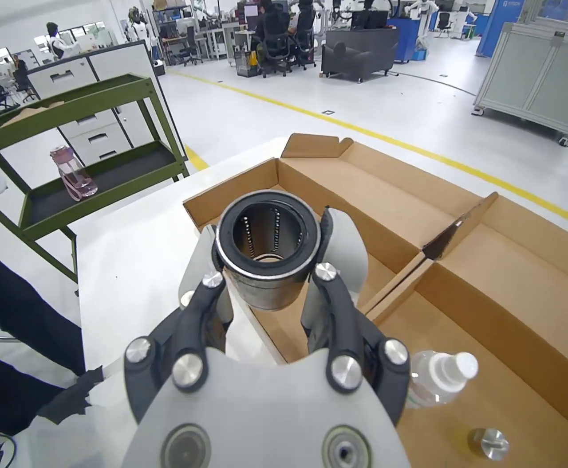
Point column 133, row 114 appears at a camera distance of 1.6 m.
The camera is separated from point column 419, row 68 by 3.3 m.
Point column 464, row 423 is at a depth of 0.2 m.
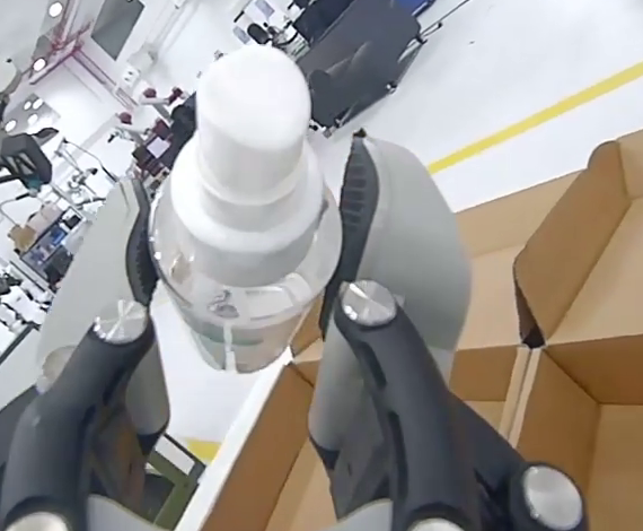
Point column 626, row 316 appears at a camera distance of 0.4 m.
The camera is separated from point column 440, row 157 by 2.5 m.
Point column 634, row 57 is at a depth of 1.8 m.
